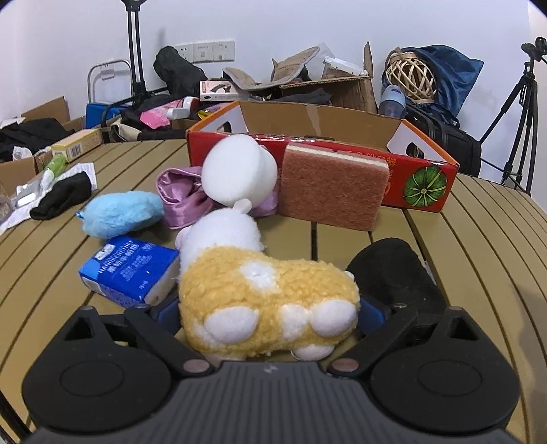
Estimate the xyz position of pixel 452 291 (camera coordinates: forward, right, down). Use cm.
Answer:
(18.4, 16.4, 5.6)

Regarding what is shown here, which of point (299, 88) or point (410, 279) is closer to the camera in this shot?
point (410, 279)

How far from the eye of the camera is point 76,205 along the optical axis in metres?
0.278

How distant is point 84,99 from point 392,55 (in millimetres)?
1430

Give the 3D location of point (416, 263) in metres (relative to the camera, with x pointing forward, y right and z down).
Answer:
(0.168, 0.108, 0.026)

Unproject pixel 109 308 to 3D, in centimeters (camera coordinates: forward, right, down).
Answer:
(16.2, -12.5, 6.2)

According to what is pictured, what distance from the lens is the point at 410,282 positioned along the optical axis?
0.144 metres

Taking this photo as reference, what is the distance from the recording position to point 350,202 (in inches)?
9.22

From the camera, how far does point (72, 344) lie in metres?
0.054

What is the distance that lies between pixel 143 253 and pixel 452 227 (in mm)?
336

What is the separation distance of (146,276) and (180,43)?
1.062 m

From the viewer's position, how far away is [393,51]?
0.670 meters

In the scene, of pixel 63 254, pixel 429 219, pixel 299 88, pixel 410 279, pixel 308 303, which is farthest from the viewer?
pixel 299 88

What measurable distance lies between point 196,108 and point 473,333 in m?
0.673

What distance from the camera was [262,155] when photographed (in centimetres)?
19.6

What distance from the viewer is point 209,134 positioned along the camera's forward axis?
26.7 centimetres

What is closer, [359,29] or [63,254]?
[63,254]

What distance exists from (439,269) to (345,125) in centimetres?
33.8

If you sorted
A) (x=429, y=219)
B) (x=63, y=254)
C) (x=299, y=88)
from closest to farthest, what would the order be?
(x=63, y=254) < (x=429, y=219) < (x=299, y=88)

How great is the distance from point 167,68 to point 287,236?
900 millimetres

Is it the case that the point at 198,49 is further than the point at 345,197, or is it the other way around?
the point at 198,49

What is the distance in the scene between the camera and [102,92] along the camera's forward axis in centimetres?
92.0

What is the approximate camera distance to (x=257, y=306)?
0.102 metres
